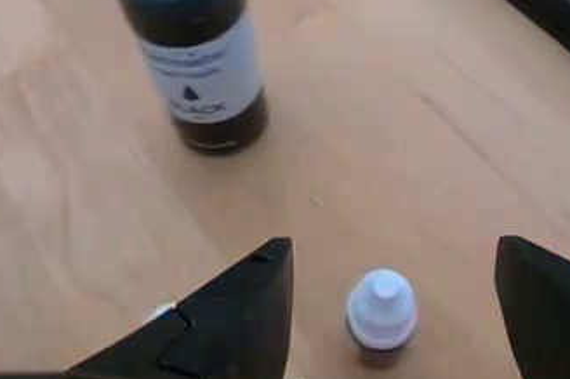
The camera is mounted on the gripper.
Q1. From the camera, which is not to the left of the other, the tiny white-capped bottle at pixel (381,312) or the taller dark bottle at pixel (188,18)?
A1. the tiny white-capped bottle

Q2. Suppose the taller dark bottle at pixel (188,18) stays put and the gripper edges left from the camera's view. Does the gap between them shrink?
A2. yes

